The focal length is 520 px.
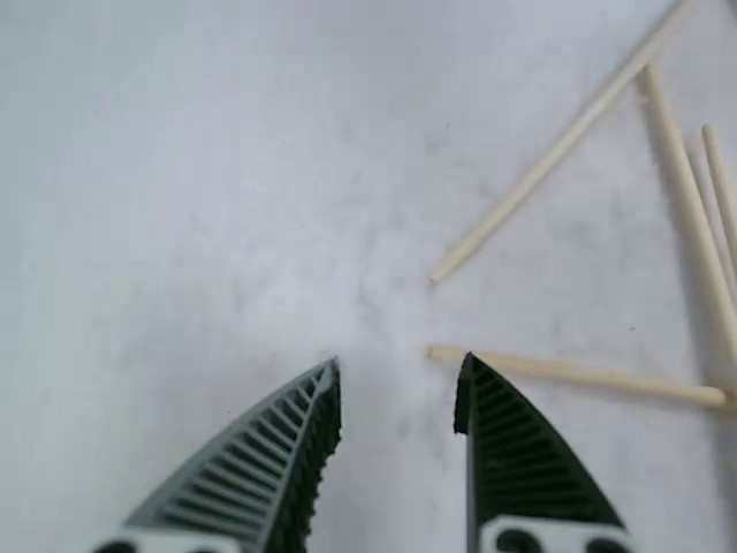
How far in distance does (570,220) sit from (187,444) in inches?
5.72

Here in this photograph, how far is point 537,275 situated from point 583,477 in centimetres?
8.9

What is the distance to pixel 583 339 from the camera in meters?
0.158

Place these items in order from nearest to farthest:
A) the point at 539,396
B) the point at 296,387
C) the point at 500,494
the point at 500,494
the point at 296,387
the point at 539,396

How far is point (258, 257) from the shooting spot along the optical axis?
0.615ft

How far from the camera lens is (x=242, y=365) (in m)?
0.178

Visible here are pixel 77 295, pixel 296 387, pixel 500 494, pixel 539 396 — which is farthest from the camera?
pixel 77 295

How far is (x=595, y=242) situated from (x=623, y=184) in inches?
0.84

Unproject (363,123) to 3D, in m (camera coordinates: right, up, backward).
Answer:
(0.002, 0.054, -0.194)

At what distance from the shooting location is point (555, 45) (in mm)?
186

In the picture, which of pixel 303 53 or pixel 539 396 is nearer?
pixel 539 396

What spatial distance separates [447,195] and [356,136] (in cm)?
4.2

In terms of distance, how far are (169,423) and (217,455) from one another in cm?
9.4

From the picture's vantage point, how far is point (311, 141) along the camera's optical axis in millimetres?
197

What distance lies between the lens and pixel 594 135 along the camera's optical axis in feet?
0.572

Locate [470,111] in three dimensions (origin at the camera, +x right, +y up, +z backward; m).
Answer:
(0.040, 0.056, -0.186)

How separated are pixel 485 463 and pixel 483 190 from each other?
4.22 inches

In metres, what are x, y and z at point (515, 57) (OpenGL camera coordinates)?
(0.057, 0.076, -0.188)

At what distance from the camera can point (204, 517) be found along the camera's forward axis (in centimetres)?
8.2

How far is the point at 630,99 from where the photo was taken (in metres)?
0.175

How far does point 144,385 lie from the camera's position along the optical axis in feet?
0.603

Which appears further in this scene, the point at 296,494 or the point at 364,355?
the point at 364,355

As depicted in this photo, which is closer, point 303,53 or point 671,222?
point 671,222
